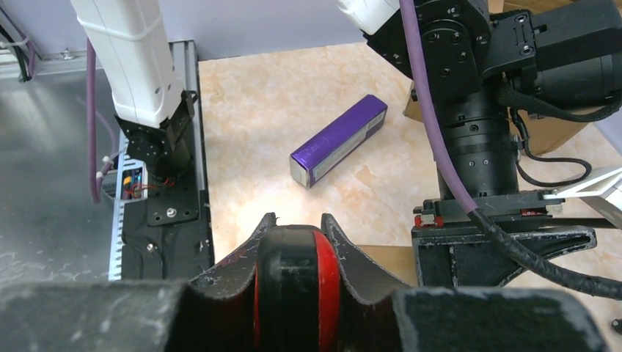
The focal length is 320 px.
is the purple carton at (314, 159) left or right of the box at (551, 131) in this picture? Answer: Left.
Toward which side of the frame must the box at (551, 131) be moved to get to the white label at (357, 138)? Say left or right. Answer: Left.
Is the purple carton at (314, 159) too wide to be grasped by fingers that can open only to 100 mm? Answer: No.
